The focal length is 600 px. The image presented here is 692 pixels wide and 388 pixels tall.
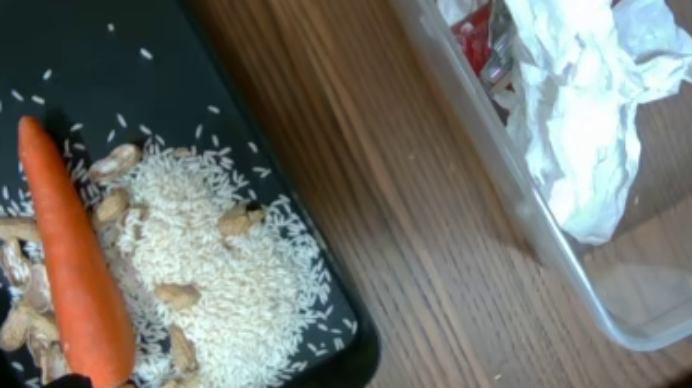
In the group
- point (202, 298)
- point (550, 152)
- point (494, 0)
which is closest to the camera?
point (494, 0)

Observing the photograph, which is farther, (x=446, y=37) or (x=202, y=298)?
(x=202, y=298)

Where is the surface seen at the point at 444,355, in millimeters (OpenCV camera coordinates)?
(53, 87, 319)

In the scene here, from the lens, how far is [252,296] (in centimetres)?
30.9

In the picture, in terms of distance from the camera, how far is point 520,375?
32.0 cm

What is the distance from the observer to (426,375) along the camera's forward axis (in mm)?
320

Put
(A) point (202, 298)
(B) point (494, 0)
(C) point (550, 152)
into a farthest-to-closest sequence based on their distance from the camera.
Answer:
(A) point (202, 298)
(C) point (550, 152)
(B) point (494, 0)

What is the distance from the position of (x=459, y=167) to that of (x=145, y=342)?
18.5 centimetres

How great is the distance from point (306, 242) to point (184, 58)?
0.365 ft

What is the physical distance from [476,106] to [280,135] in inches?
4.80

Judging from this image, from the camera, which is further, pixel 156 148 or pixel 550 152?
pixel 156 148

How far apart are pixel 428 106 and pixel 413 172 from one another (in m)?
0.035

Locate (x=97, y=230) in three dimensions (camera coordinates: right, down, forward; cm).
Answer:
(-12.2, 1.8, 30.6)

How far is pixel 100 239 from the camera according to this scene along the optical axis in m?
0.306

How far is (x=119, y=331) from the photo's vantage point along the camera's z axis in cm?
29.8

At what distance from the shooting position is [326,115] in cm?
31.2

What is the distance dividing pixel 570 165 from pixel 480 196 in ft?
0.180

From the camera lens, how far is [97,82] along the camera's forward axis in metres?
0.308

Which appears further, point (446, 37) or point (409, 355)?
point (409, 355)

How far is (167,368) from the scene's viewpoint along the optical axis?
12.30 inches

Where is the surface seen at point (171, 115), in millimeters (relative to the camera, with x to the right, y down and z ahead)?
(-87, -39, 309)

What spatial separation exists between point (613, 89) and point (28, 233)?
0.286m

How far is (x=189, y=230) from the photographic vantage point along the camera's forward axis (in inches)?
12.08
